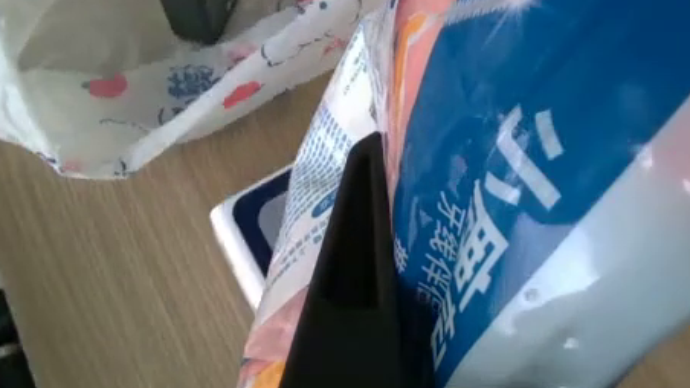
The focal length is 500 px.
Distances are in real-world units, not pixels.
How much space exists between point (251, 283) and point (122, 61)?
204 mm

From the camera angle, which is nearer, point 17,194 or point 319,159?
point 319,159

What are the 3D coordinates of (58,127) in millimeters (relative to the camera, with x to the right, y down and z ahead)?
(-180, -42, 316)

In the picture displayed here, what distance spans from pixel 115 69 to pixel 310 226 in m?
0.31

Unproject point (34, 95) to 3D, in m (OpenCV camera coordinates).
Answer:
(-0.196, -0.062, 0.316)

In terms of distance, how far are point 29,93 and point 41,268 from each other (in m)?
0.11

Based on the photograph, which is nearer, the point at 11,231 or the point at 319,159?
the point at 319,159

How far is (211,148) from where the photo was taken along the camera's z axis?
0.37m

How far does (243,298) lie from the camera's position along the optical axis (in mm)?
330

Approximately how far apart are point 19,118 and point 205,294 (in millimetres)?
155

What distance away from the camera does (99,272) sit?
0.33 meters

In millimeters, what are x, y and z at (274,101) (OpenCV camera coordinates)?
(-55, -72, 389)

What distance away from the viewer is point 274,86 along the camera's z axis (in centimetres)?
35.6

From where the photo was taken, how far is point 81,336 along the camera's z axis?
0.31 m

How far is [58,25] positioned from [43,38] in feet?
0.06

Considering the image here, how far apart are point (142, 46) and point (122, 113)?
64 millimetres

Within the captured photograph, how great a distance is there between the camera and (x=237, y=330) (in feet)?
1.06

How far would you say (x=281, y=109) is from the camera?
387 millimetres

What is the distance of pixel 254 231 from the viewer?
31.3cm

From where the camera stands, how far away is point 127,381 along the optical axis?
30.6 cm

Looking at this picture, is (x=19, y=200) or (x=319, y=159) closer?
(x=319, y=159)
